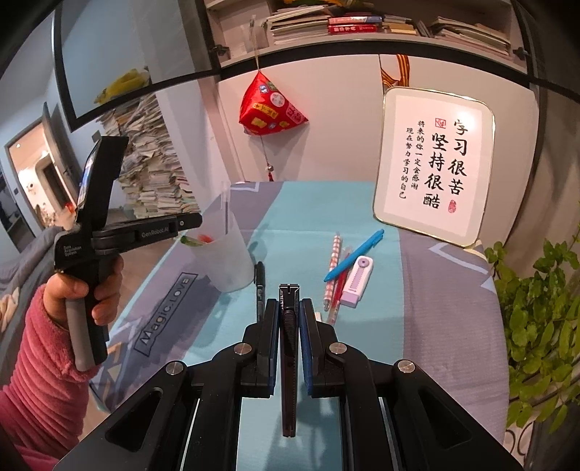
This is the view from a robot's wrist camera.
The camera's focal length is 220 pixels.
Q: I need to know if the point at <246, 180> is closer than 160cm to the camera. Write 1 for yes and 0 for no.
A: 1
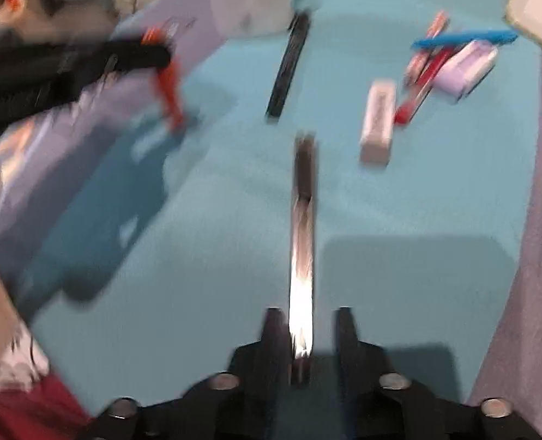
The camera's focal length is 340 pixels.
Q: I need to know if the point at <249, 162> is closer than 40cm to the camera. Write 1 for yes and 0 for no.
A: 1
